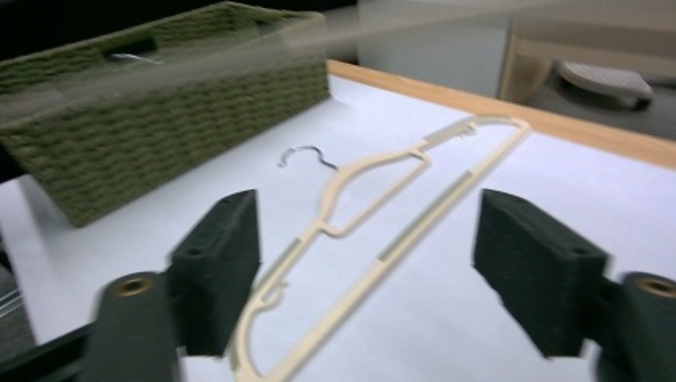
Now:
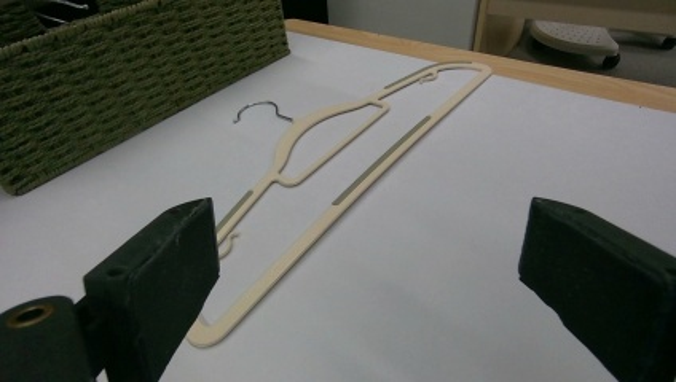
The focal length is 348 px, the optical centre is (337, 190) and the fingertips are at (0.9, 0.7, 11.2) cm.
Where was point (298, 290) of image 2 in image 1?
[348, 346]
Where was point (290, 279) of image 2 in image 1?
[340, 334]
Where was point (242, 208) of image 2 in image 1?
[290, 257]
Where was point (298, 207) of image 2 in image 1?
[345, 260]
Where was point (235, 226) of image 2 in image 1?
[283, 275]
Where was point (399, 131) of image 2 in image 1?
[441, 186]
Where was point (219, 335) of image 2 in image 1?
out of view
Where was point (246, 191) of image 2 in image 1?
[293, 239]
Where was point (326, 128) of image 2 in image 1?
[369, 178]
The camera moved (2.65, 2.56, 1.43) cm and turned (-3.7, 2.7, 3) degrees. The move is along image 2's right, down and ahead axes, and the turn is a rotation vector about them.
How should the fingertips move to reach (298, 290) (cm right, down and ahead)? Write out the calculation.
In image 1: (348, 346)
Lens distortion: small
Without the rotation = (348, 346) rotated by (3.7, -2.7, -3) degrees = (339, 319)
Parallax in x = 339 - 298 = 41 px
Pixels from centre = 339 - 337 = 2 px
Depth = (focal length * move right - pixels from centre * move ahead) / parallax = (348 * 2.65 - 2 * 1.43) / 41 = (922.2 - 2.86) / 41 = 919.34 / 41 = 22.4 cm
Right of the camera = (x - centre x) * depth / focal length = (298 - 337) * 22.4 / 348 = -2.5 cm
Down from the camera = (y - centre y) * depth / focal length = (290 - 190) * 22.4 / 348 = 6.4 cm
From the fingertips = (right, down, depth) - fingertips = (-2.5, 6.4, 22.4) - (0.9, 0.7, 11.2) = (-3.4, 5.7, 11.2) cm
Between the fingers? no
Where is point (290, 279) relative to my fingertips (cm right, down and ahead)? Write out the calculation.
In image 1: (340, 334)
Lens distortion: small
Without the rotation = (340, 334) rotated by (3.7, -2.7, -3) degrees = (330, 308)
Parallax in x = 330 - 290 = 40 px
Pixels from centre = 330 - 337 = -7 px
Depth = (focal length * move right - pixels from centre * move ahead) / parallax = (348 * 2.65 - (-7) * 1.43) / 40 = (922.2 - (-10.01)) / 40 = 932.21 / 40 = 23.3 cm
Right of the camera = (x - centre x) * depth / focal length = (290 - 337) * 23.3 / 348 = -3.1 cm
Down from the camera = (y - centre y) * depth / focal length = (279 - 190) * 23.3 / 348 = 6.0 cm
From the fingertips = (right, down, depth) - fingertips = (-3.1, 6.0, 23.3) - (0.9, 0.7, 11.2) = (-4.0, 5.3, 12.1) cm
Between the fingers? no
